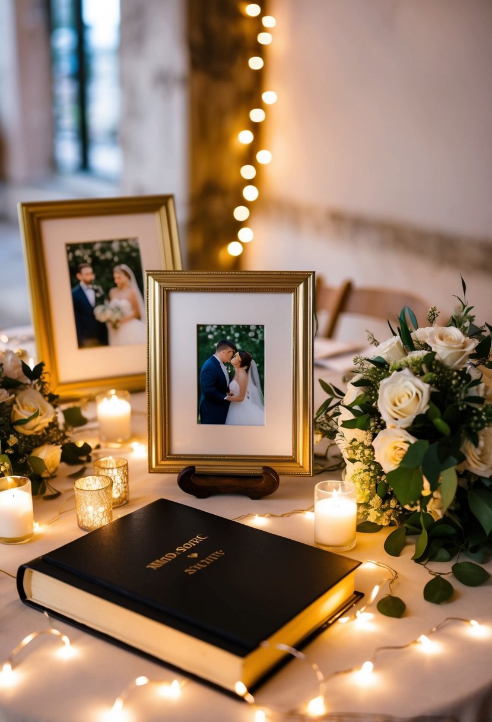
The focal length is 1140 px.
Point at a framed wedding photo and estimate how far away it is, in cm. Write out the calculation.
Pixel: (230, 371)
Endpoints: (228, 272), (233, 474)
Apparent size = √((233 - 228)² + (474 - 272)²) = 202 px
Actual size ≈ 22.7 cm
Depth = focal length × actual size / apparent size = 1140 × 22.7 / 202 = 128.1 cm
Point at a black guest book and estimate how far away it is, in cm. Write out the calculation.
Pixel: (190, 588)
Endpoints: (17, 574), (343, 602)
Apparent size = √((343 - 17)² + (602 - 574)²) = 327 px
Actual size ≈ 29.9 cm
Depth = focal length × actual size / apparent size = 1140 × 29.9 / 327 = 104.2 cm
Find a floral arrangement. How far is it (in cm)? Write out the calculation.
Pixel: (421, 441)
Endpoints: (407, 308), (435, 600)
Apparent size = √((435 - 407)² + (600 - 308)²) = 293 px
Actual size ≈ 29.5 cm
Depth = focal length × actual size / apparent size = 1140 × 29.5 / 293 = 114.8 cm
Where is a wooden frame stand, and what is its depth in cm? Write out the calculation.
Pixel: (228, 483)
Endpoints: (177, 483), (278, 484)
Apparent size = √((278 - 177)² + (484 - 483)²) = 101 px
Actual size ≈ 11.1 cm
Depth = focal length × actual size / apparent size = 1140 × 11.1 / 101 = 125.3 cm
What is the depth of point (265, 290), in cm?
127.6
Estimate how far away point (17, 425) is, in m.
1.259
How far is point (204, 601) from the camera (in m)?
1.013
